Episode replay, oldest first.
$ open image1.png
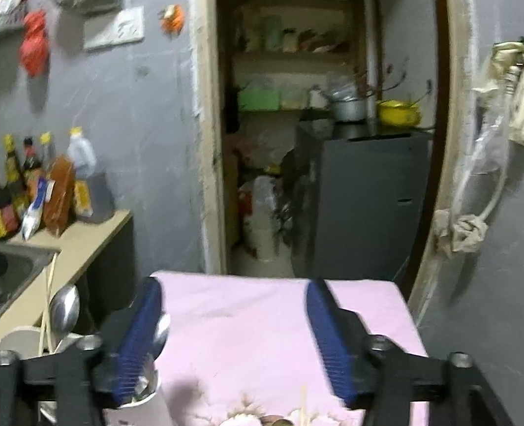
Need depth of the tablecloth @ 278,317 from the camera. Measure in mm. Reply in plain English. Seen from the camera, the tablecloth @ 278,317 lies at a depth of 457 mm.
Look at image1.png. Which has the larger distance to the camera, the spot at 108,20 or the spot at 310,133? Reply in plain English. Between the spot at 108,20 and the spot at 310,133, the more distant from the lens is the spot at 310,133.
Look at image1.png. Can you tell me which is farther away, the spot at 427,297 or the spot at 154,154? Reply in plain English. Depth comparison of the spot at 427,297 and the spot at 154,154: the farther is the spot at 427,297.
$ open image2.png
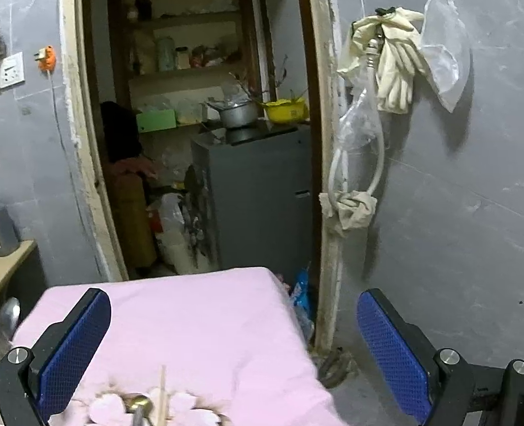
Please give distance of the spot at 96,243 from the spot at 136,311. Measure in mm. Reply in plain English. Measured in 3D, the distance from the spot at 96,243 to the spot at 136,311 is 438 mm.
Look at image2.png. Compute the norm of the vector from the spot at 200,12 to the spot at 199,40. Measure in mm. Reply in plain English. A straight line from the spot at 200,12 to the spot at 199,40 would be 211 mm long.
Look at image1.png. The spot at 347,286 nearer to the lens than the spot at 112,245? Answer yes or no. Yes.
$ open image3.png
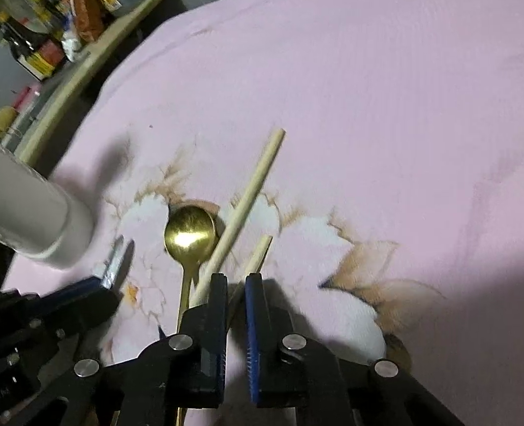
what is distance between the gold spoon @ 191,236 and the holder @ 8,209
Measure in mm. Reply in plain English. Straight-line distance, the gold spoon @ 191,236 to the holder @ 8,209: 130 mm.
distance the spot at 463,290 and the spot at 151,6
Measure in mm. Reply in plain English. The spot at 463,290 and the spot at 151,6 are 709 mm apart.
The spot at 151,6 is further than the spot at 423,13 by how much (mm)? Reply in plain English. In this image, the spot at 151,6 is behind the spot at 423,13 by roughly 365 mm.
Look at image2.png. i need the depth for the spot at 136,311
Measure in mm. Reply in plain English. The spot at 136,311 lies at roughly 462 mm from the camera.
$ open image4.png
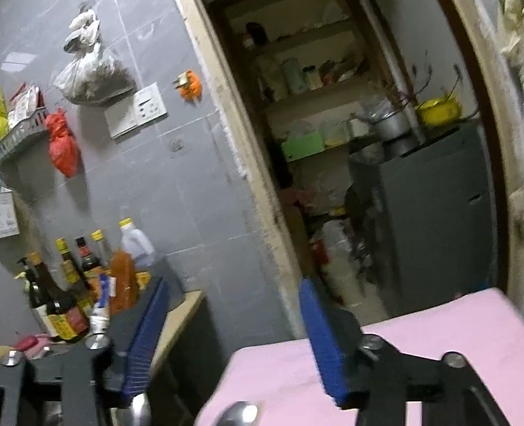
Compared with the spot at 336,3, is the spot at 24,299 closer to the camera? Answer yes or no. Yes.
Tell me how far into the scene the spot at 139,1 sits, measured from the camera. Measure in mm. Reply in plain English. From the viewpoint of this photo, the spot at 139,1 is 609 mm away.
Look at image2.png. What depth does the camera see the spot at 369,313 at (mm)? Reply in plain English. The spot at 369,313 lies at roughly 101 mm from the camera.
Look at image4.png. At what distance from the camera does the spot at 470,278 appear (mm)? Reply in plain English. The spot at 470,278 lies at roughly 1074 mm from the camera.
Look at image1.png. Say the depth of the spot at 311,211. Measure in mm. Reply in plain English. The spot at 311,211 is at a depth of 1344 mm.
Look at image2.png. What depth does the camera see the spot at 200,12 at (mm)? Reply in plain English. Relative to the camera, the spot at 200,12 sits at a depth of 1675 mm.
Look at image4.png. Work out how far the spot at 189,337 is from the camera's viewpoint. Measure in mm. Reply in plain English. The distance between the camera and the spot at 189,337 comes out to 852 mm.
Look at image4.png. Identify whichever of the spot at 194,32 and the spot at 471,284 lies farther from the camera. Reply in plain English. Depth comparison of the spot at 194,32 and the spot at 471,284: the farther is the spot at 471,284.
